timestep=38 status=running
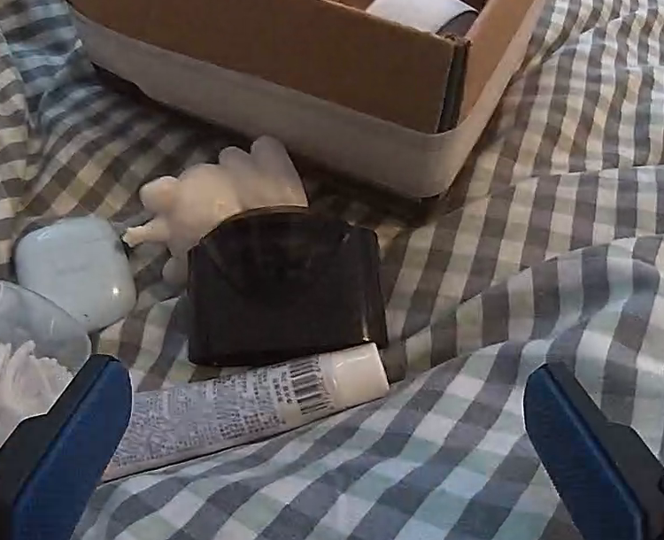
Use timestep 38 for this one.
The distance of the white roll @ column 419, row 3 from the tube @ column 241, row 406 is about 17.1 cm.
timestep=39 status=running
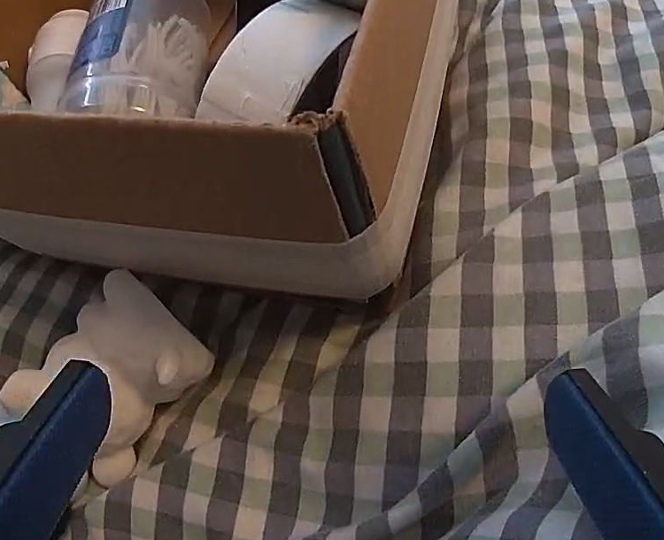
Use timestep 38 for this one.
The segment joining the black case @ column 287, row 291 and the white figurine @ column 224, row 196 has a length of 5.5 cm.
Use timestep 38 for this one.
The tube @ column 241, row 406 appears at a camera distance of 18.3 cm.
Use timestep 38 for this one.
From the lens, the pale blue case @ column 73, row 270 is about 20.7 cm away.
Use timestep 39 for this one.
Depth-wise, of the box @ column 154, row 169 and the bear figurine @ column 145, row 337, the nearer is the box.
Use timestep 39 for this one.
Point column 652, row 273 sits 14.0 cm from the camera.
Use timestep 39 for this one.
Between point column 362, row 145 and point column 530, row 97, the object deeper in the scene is point column 530, row 97.
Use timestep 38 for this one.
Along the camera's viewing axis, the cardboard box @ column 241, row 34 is 19.1 cm out.
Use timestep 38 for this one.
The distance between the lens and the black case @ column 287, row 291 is 19.0 cm.
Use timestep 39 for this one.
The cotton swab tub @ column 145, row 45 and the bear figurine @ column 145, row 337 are 11.0 cm apart.
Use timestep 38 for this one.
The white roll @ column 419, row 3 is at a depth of 20.3 cm.
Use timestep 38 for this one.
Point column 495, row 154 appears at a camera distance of 25.8 cm.
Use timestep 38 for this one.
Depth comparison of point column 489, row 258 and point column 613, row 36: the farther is point column 613, row 36.
